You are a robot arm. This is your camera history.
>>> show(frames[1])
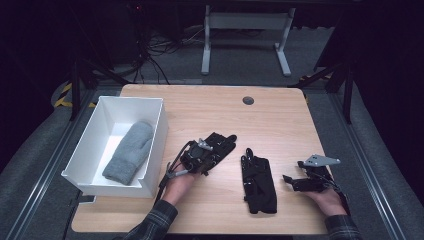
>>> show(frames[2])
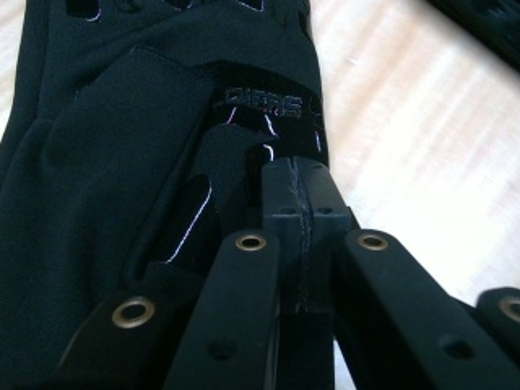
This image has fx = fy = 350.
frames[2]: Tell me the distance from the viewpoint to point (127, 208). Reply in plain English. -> Approximately 3.9 inches.
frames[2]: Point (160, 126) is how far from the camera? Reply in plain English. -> Looks like 4.1 inches.
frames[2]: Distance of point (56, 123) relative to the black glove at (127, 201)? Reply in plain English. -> Estimated: 1.2 inches.
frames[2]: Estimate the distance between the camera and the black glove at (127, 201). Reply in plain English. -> Roughly 3.9 inches.
